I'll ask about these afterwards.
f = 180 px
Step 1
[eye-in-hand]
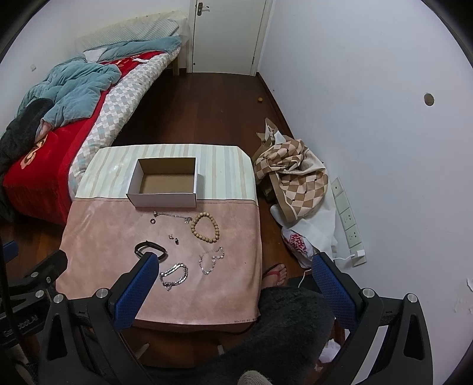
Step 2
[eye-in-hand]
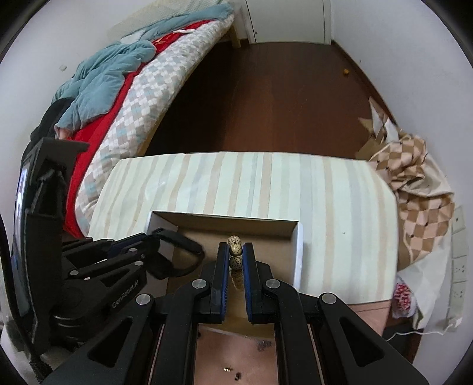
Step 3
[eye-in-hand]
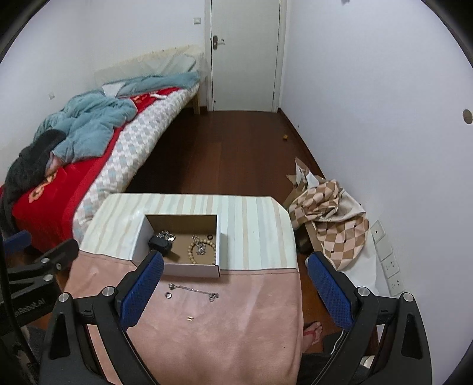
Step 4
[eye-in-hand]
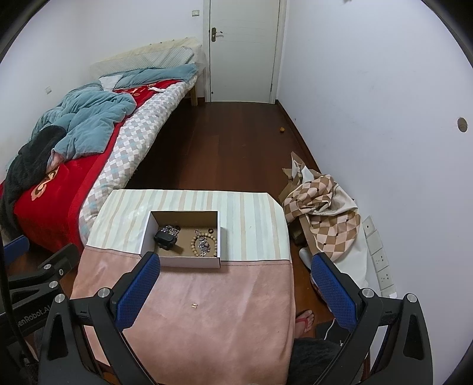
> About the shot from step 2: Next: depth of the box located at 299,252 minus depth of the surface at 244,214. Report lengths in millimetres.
-99 mm
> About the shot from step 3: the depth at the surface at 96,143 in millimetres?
591 mm
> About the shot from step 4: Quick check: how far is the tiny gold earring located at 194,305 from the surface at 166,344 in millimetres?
119 mm
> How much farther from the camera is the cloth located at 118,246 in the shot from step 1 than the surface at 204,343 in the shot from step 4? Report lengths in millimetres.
95 mm
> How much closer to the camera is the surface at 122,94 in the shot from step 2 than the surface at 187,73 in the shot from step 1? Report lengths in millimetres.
1458 mm
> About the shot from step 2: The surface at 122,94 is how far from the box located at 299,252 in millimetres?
689 mm
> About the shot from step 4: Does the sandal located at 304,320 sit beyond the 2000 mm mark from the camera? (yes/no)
no
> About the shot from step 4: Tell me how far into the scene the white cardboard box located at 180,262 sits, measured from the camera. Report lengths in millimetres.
373 mm
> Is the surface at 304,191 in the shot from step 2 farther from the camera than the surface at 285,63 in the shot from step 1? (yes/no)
no
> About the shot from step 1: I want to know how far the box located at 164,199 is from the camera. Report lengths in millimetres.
435 mm
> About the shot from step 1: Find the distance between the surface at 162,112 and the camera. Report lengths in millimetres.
1379 mm
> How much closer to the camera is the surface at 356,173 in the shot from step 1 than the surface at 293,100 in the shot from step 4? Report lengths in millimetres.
901 mm
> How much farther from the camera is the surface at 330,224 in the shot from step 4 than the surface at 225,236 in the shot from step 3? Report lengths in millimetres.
336 mm
